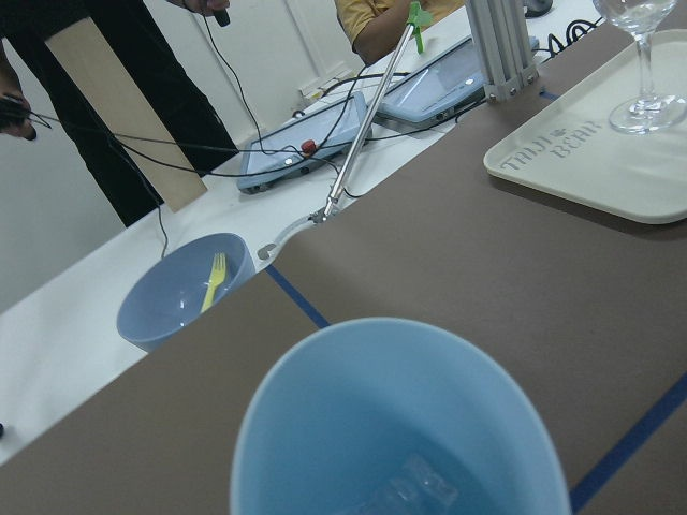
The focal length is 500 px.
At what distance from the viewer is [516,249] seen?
437mm

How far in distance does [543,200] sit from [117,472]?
45.9 centimetres

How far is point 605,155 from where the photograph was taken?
480 mm

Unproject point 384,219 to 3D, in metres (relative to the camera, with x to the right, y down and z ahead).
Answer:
(0.045, -0.046, 0.556)

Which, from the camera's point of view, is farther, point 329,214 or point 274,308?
point 329,214

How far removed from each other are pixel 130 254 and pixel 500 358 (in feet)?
2.867

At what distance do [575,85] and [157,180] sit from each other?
2.683 feet

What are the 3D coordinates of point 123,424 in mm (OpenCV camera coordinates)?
(-211, 158, 479)

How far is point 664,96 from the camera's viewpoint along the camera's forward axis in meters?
0.507

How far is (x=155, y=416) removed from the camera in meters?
0.468

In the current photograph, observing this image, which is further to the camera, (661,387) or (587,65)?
(587,65)

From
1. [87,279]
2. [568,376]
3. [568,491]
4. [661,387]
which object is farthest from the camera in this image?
[87,279]

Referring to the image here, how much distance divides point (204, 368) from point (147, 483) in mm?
115

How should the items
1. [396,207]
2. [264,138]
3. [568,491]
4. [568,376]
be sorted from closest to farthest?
[568,491], [568,376], [396,207], [264,138]

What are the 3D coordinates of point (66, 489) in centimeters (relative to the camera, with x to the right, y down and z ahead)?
(-25.0, 20.6, 44.6)

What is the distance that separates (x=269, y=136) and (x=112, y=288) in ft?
1.512

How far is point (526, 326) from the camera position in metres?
0.374

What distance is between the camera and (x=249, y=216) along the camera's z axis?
0.925 metres

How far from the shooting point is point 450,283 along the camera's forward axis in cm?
44.0

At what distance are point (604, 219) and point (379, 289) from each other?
20.3 centimetres

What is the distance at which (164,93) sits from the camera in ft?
4.402

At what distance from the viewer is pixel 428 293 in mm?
443
